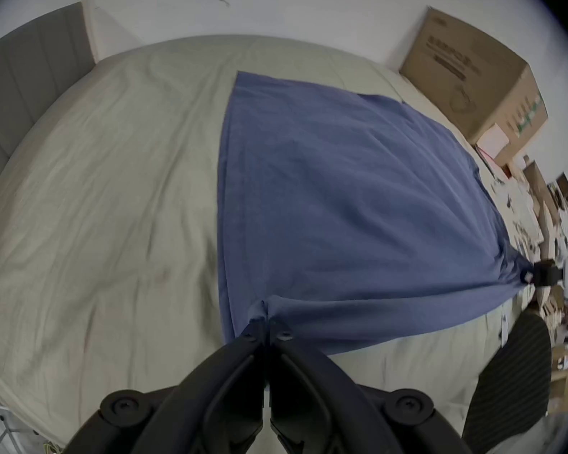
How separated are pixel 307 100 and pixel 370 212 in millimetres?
240

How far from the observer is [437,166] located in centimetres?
32.4

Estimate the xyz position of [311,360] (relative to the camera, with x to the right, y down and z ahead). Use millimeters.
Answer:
(11, 50, 66)

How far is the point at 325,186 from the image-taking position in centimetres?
23.1

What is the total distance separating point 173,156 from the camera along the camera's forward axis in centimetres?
20.6

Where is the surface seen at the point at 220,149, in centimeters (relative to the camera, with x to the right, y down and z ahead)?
(-7.3, -9.3, 22.4)

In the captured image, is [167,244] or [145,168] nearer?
[167,244]

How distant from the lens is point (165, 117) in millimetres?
239

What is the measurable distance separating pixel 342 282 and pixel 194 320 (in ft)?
0.44

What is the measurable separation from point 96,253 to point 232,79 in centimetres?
37.2

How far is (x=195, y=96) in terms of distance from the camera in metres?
0.28

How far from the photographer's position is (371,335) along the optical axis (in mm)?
164

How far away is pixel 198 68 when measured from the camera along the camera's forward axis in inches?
13.45

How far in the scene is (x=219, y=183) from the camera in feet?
0.66

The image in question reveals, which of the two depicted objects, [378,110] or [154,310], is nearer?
[154,310]

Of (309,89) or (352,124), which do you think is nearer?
(352,124)

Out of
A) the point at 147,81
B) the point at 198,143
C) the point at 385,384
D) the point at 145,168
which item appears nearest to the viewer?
the point at 385,384

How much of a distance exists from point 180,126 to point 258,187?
14.7 centimetres

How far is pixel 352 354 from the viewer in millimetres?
156

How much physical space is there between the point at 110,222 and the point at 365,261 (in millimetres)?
264

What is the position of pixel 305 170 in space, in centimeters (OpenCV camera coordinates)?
(2.6, -6.7, 23.7)

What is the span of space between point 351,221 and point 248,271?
12.4cm

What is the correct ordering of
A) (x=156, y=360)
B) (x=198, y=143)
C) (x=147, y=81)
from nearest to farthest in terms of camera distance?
(x=156, y=360) → (x=198, y=143) → (x=147, y=81)
